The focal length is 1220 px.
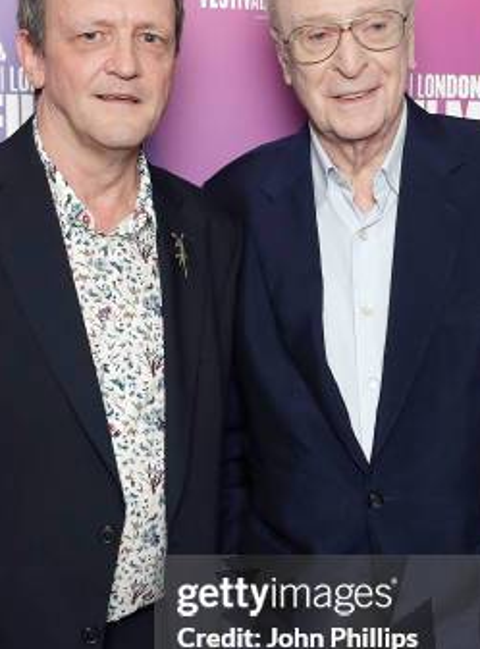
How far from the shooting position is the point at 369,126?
6.35 feet

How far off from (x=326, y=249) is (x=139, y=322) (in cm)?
36

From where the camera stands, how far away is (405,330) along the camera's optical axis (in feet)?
6.22

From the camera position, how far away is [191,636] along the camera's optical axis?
1941 millimetres

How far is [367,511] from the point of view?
1.91 m

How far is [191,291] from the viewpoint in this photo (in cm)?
189

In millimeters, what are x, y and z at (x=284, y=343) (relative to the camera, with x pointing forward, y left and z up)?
(1969, -71, -31)

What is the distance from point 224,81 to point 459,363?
81cm

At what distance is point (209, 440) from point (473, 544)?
46 cm

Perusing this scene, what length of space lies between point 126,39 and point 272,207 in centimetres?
39

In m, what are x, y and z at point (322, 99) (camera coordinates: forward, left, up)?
(1.97, -0.13, 0.36)

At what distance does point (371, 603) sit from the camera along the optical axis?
1.95 meters

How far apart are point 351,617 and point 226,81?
107cm

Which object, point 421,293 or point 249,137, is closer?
point 421,293

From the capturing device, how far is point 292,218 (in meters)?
2.02

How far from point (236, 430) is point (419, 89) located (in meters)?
0.84

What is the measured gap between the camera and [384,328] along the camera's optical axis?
1940mm

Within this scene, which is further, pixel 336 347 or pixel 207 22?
pixel 207 22

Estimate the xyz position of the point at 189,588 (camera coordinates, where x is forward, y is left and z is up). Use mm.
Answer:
(1894, 79, -416)

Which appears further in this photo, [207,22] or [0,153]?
[207,22]

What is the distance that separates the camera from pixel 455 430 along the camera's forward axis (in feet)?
6.28
